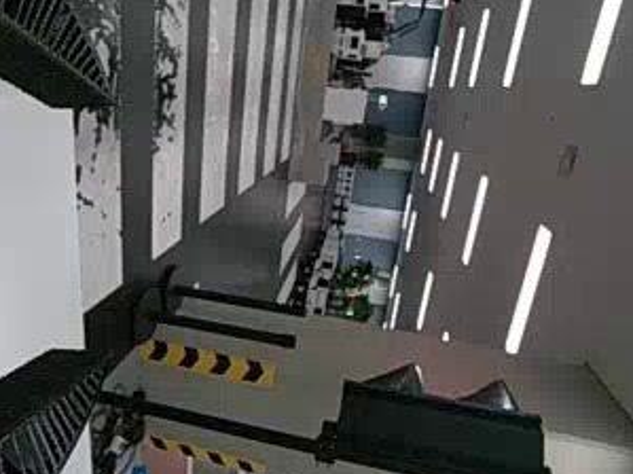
[INFO] nearest pick (the spot at (356,134), the spot at (318,265)): The spot at (318,265)
[INFO] the spot at (382,77) z distance from camera: 47.7 ft
[INFO] camera proximity the spot at (602,235) vs the spot at (147,41): The spot at (147,41)
[INFO] viewer distance to the spot at (22,320): 1.7 ft
[INFO] viewer distance to the spot at (468,219): 22.6 ft
[INFO] d(the spot at (356,134), the spot at (147,41)): 43.5 ft
